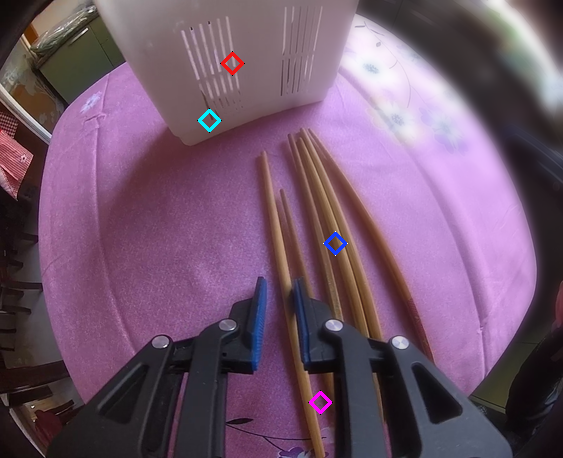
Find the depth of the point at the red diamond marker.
9.4 cm
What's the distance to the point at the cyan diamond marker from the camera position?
13.4 cm
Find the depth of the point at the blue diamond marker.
13.4 cm
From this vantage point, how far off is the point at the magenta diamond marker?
11.2 cm
